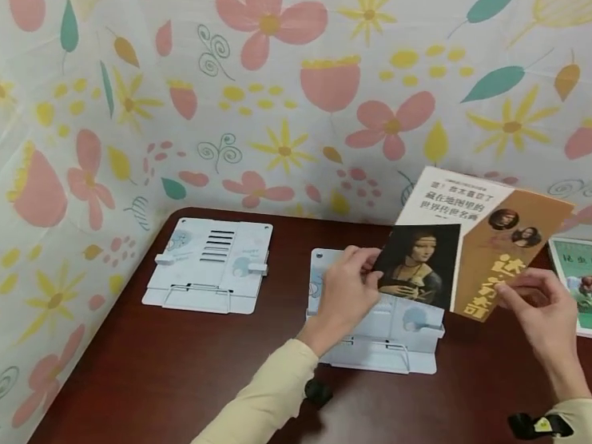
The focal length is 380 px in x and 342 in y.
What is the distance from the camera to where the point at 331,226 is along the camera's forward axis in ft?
2.78

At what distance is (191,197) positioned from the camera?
877 mm

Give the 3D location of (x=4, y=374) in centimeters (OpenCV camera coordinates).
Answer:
(-32.2, 18.8, 43.5)

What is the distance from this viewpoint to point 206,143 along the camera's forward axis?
71.8cm

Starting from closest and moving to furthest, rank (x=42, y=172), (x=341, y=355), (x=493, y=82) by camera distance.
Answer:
(x=42, y=172)
(x=493, y=82)
(x=341, y=355)

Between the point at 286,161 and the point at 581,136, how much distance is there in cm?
46.0

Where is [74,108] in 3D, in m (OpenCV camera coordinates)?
(-0.286, -0.164, 0.495)

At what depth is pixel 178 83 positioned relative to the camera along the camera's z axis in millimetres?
622

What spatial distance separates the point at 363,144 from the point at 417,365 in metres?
0.41

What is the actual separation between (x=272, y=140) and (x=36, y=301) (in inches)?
16.80

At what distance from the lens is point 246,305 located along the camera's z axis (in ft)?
2.29

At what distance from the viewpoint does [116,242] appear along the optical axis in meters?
0.61

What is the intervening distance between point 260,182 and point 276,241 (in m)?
0.14

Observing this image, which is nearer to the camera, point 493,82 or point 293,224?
point 493,82

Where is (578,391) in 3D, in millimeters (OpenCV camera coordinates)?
(319, 213, 424)

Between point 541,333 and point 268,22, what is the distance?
0.56 meters

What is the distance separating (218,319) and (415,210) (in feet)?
1.36

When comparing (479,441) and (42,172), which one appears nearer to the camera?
(42,172)

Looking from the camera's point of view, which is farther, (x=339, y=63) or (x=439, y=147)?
(x=439, y=147)

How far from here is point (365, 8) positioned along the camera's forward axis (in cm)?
45.8

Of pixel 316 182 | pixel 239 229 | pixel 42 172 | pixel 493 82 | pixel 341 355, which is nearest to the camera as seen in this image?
pixel 42 172

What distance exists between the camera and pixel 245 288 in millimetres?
723

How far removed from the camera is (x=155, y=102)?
665mm
